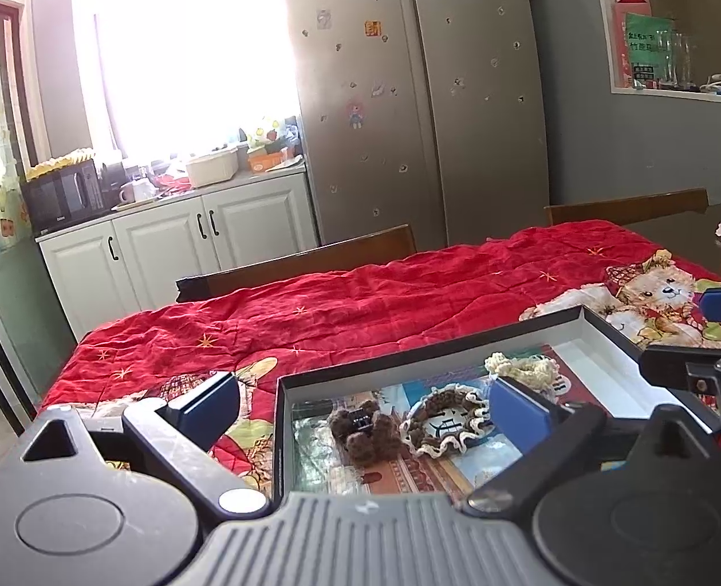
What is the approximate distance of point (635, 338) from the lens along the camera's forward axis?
385 mm

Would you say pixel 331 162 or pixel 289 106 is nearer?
pixel 331 162

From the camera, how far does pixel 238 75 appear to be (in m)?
1.901

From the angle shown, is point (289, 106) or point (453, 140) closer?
point (453, 140)

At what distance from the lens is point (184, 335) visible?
54.8 cm

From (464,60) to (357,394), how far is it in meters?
1.327

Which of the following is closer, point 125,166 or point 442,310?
point 442,310

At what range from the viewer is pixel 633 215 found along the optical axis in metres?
0.805

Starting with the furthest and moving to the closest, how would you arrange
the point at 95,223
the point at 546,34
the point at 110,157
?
the point at 110,157 → the point at 95,223 → the point at 546,34

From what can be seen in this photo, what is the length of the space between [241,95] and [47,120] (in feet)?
3.670

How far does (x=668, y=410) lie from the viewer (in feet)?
0.265

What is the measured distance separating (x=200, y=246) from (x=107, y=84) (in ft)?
3.677

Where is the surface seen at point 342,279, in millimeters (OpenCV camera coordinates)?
(-27, -19, 623)

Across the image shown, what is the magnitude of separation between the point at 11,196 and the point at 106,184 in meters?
0.573

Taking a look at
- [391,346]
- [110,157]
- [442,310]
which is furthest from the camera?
[110,157]

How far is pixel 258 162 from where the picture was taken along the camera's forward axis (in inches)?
71.41

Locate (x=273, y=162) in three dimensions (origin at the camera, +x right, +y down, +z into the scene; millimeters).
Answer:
(-388, -574, 1805)

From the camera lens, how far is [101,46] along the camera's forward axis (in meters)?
1.691

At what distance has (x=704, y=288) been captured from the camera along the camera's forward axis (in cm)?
42.3

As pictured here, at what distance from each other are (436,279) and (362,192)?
35.34 inches

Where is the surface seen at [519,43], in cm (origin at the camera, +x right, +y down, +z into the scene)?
(58.0, -91.1, 129.1)

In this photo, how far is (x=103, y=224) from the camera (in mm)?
1634

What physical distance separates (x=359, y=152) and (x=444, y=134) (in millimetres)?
305
